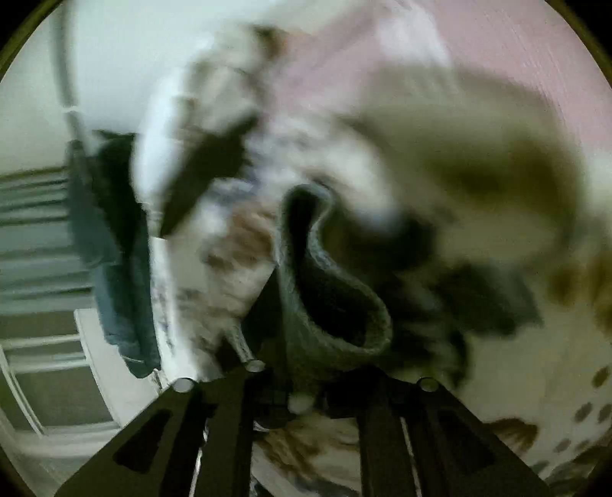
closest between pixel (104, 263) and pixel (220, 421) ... pixel (220, 421)
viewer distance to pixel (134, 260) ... 490mm
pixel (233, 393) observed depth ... 64mm
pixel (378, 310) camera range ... 75mm
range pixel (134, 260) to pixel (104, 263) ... 87mm
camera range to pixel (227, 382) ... 70mm
